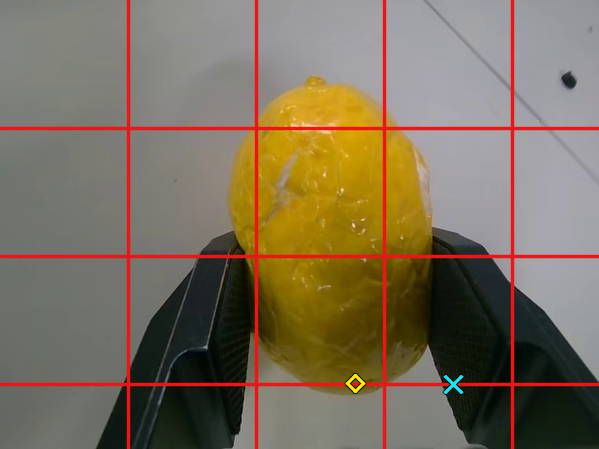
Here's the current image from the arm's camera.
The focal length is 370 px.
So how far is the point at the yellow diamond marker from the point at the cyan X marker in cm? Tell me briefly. Close to 1.9 cm.
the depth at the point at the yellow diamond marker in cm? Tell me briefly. Approximately 7.8 cm.
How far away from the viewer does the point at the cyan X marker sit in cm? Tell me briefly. Close to 7.1 cm.
